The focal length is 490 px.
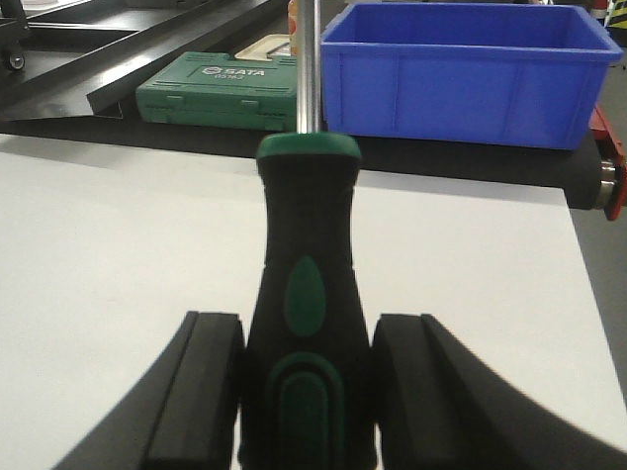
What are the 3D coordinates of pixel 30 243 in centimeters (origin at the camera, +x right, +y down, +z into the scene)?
(-42.7, 1.3, 74.3)

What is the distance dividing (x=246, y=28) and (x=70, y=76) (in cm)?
55.6

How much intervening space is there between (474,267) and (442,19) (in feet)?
2.137

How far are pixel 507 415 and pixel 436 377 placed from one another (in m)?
0.017

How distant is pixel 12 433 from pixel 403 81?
2.394ft

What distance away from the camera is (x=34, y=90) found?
1139 mm

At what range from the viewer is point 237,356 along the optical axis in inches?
3.82

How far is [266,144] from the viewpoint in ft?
0.342

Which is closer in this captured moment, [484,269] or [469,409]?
[469,409]

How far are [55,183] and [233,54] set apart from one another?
0.691 metres

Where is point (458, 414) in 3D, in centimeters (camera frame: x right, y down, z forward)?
(2.4, 2.9, 8.1)

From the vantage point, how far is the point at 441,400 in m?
0.085

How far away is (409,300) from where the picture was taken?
61.5 cm

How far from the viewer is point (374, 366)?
10.2 cm

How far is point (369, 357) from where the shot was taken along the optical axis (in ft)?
0.337

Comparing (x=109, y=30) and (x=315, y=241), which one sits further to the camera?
(x=109, y=30)

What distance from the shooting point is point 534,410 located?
78mm

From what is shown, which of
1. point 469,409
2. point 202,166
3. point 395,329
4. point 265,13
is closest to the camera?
point 469,409

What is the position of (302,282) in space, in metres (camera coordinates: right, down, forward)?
(-0.002, 0.010, 0.101)

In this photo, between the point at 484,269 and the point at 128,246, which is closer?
the point at 484,269

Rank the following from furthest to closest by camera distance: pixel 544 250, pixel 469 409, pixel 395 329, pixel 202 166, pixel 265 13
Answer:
pixel 265 13
pixel 202 166
pixel 544 250
pixel 395 329
pixel 469 409

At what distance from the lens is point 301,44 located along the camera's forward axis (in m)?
0.545

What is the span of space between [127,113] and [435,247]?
70.9 centimetres
